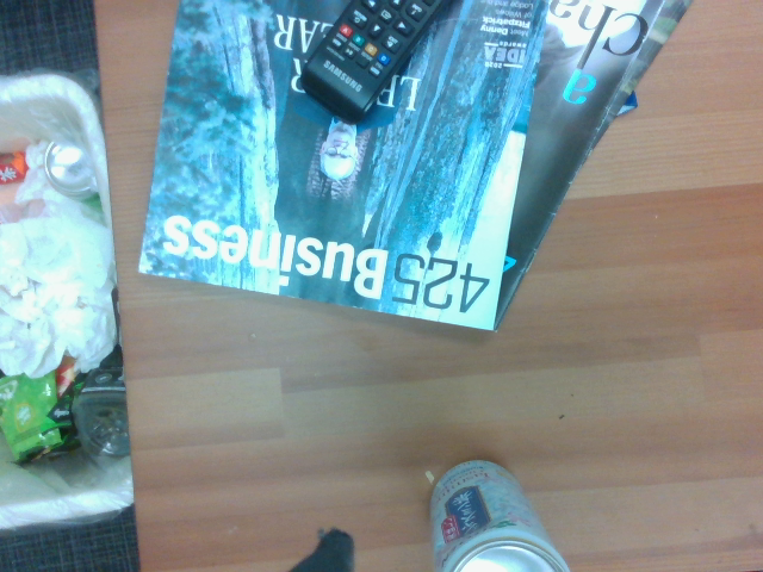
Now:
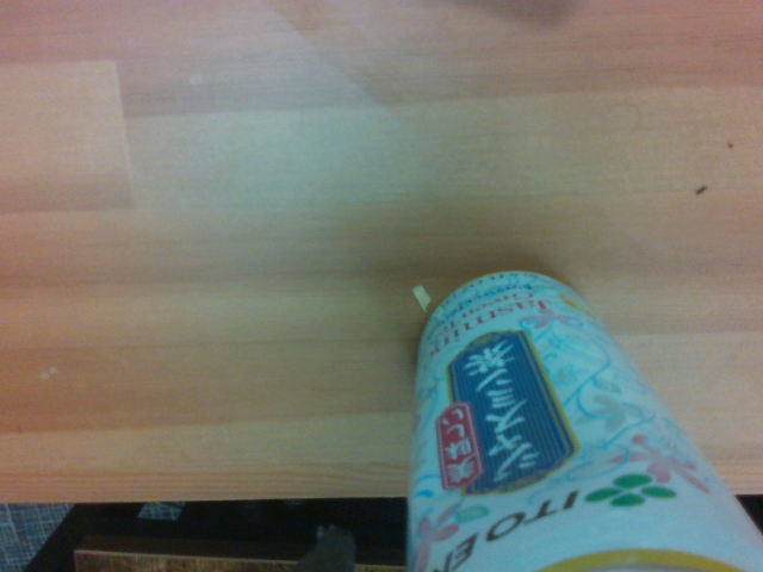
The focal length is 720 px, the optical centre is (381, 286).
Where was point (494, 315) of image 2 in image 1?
[464, 480]
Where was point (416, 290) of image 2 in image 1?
[427, 473]
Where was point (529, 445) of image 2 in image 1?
[476, 523]
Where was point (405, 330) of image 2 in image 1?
[422, 495]
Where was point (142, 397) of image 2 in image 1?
[282, 541]
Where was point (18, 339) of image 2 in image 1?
[219, 510]
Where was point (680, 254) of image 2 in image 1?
[557, 449]
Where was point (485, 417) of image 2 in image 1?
[461, 518]
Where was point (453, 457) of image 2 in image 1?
[448, 533]
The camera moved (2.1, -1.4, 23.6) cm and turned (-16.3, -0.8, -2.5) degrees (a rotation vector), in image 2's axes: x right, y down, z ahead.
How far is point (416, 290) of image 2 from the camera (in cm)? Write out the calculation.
Match in image 1: (427, 473)
Lens distortion: small
Corrected for the turn = (427, 473) rotated by (16.3, 0.8, 2.5) degrees = (432, 266)
Shift in y = 266 - 290 = -24 px
Pixels from centre = 266 - 286 = -20 px
Depth = (focal length * move down - pixels from centre * move ahead) / shift = (720 * (-1.4) - (-20) * 23.6) / (-24) = (-1008 - (-472)) / (-24) = -536 / (-24) = 22.3 cm
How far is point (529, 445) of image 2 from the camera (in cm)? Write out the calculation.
Match in image 1: (476, 523)
Lens distortion: small
Corrected for the turn = (476, 523) rotated by (16.3, 0.8, 2.5) degrees = (476, 314)
Shift in y = 314 - 445 = -131 px
Pixels from centre = 314 - 286 = 28 px
Depth = (focal length * move down - pixels from centre * move ahead) / shift = (720 * (-1.4) - 28 * 23.6) / (-131) = (-1008 - 660.8) / (-131) = -1668.8 / (-131) = 12.7 cm
